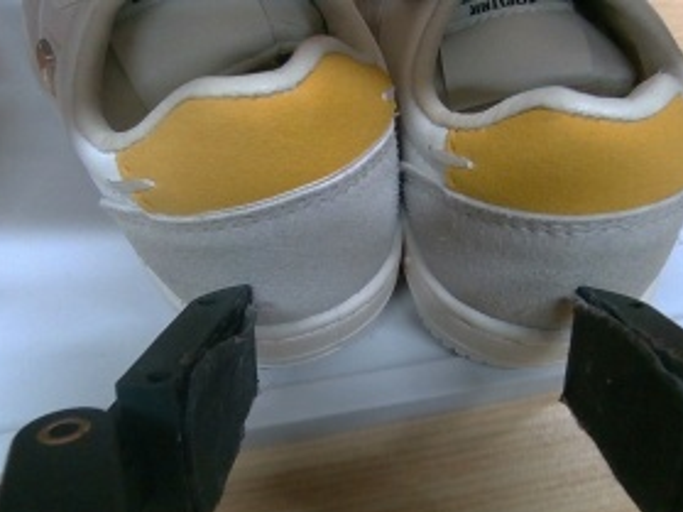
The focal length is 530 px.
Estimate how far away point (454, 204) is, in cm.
10.5
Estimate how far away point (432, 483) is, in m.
0.13
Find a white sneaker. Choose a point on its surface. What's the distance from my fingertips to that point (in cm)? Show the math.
Where the fingertips would meet: pixel (410, 324), depth ≈ 11.2 cm
White sneaker: pixel (223, 96), depth ≈ 7.6 cm
Ahead = object depth − fingertip depth = 7.6 − 11.2 = -3.6 cm
Right of the fingertips ≈ -3.0 cm
Down from the fingertips ≈ -3.5 cm
Total distance = √(ahead² + right² + down²) = √((-3.6)² + (-3.0)² + (-3.5)²) = 5.8 cm
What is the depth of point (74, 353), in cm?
13.0
